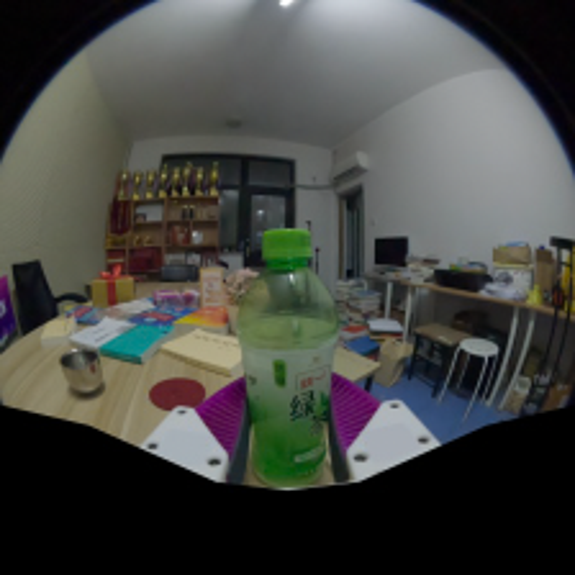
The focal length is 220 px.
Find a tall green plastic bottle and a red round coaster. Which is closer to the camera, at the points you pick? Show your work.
Tall green plastic bottle: pixel (288, 327), depth ~ 9.7 cm
Red round coaster: pixel (168, 394), depth ~ 26.2 cm
Comparison: 9.7 < 26.2
Closer: tall green plastic bottle
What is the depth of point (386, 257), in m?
2.607
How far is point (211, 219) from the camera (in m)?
3.016
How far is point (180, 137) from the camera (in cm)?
279.1
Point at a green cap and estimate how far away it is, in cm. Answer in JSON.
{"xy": [278, 245], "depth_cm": 10.4}
